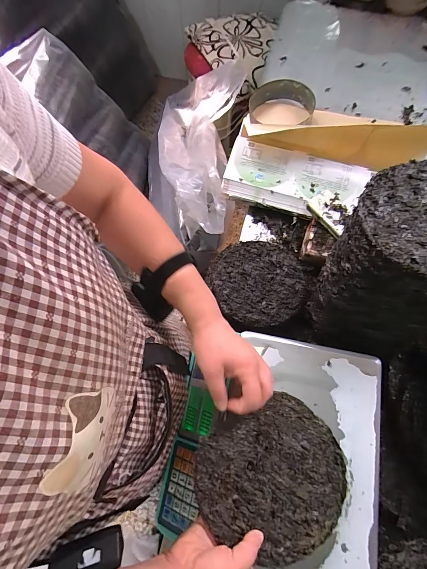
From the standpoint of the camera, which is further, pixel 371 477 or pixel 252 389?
pixel 371 477

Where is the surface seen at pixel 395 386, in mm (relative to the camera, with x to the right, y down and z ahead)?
(362, 203, 610)

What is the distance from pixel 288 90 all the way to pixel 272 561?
3.339 ft

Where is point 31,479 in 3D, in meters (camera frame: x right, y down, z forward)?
(-0.102, 0.109, 0.171)

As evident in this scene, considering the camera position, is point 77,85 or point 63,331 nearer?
point 63,331

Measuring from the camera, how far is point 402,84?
0.904 metres

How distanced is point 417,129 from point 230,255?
1.796ft

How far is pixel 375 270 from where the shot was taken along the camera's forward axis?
16.62 inches

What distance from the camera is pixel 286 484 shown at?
41.1cm

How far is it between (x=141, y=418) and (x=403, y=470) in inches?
20.47

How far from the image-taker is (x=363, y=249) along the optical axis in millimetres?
431

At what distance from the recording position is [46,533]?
19.3 centimetres

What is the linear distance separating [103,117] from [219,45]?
52.9 cm

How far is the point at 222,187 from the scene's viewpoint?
2.532 feet

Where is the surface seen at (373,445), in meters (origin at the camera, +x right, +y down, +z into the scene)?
(0.237, 0.239, 0.455)

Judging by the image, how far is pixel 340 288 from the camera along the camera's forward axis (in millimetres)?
506

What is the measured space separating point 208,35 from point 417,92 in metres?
0.723

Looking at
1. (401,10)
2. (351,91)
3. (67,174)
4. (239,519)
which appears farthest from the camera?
(401,10)

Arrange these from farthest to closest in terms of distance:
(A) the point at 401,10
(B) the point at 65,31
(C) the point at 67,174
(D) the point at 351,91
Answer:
(B) the point at 65,31 > (A) the point at 401,10 > (D) the point at 351,91 > (C) the point at 67,174

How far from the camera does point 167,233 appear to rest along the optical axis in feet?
1.313

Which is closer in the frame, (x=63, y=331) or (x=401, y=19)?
(x=63, y=331)

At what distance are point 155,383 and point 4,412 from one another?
0.240 metres

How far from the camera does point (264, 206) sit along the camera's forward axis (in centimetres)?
77.7
